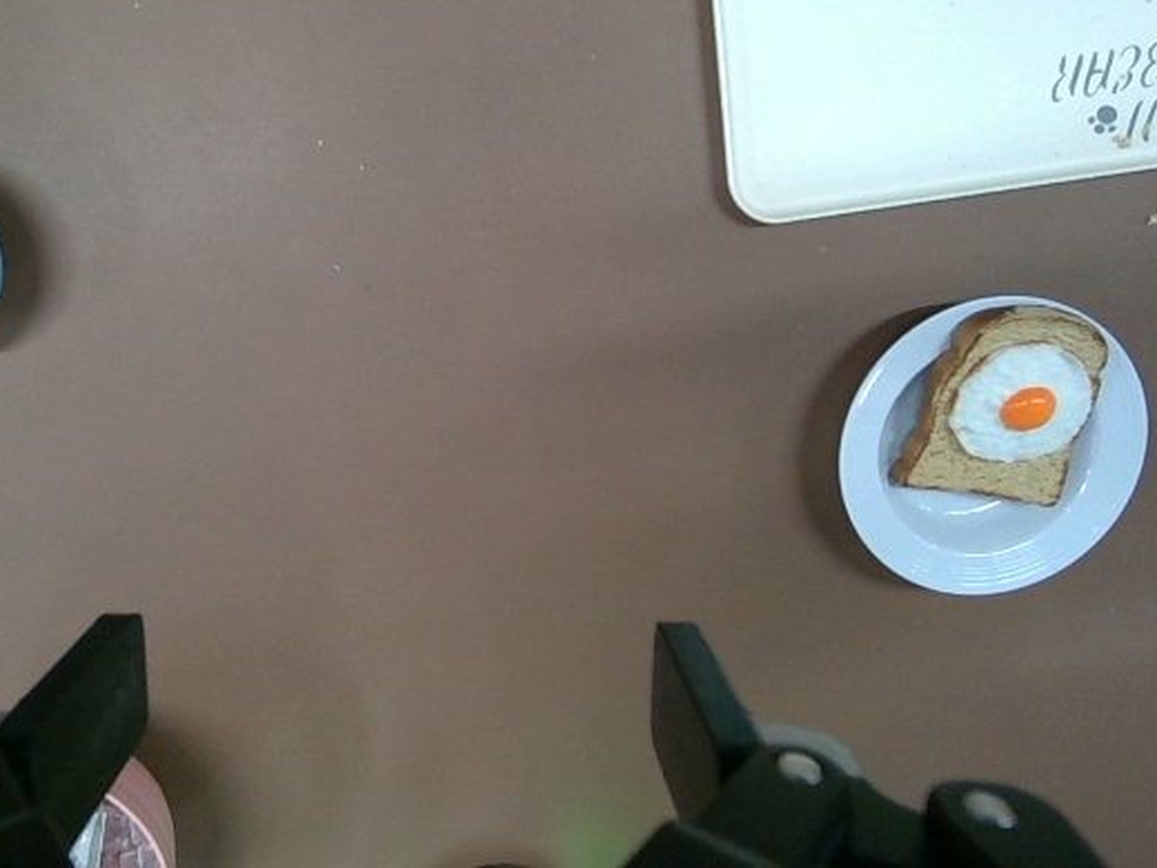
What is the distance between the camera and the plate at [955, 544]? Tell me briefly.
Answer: 24.7 in or so.
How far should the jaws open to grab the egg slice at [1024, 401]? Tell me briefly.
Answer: Probably around 3.7 in.
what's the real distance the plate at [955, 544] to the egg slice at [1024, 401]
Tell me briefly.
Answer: Around 4.7 in.
